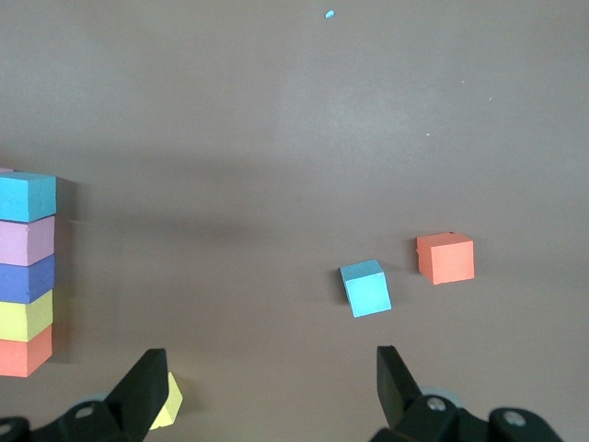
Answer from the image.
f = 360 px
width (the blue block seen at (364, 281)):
2 inches
